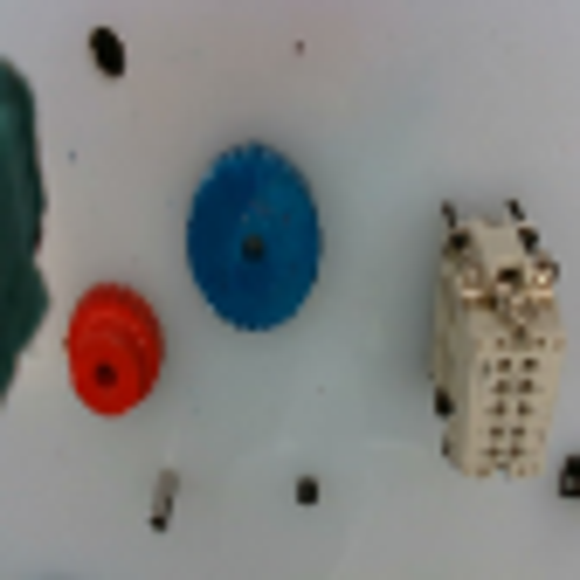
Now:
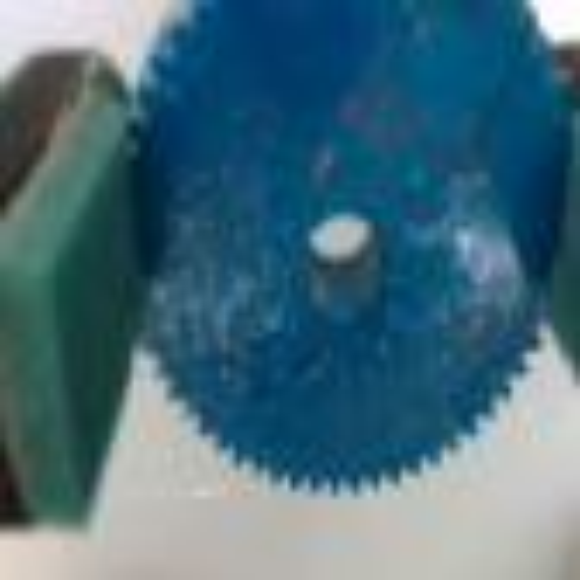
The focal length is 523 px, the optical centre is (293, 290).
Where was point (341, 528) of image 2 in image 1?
out of view
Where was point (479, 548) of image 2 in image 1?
out of view
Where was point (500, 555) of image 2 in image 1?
out of view
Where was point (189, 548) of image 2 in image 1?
out of view
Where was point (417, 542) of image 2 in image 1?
out of view
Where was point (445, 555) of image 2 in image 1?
out of view
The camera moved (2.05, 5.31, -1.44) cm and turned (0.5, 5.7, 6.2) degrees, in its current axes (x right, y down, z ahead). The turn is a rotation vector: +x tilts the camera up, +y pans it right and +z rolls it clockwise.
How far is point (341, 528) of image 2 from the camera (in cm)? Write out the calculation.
Same point in image 1: out of view, so can't triangulate
Depth by eye ~ 41.7 cm
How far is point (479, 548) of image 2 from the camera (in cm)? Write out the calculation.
Same point in image 1: out of view, so can't triangulate
Depth by eye ~ 44.5 cm
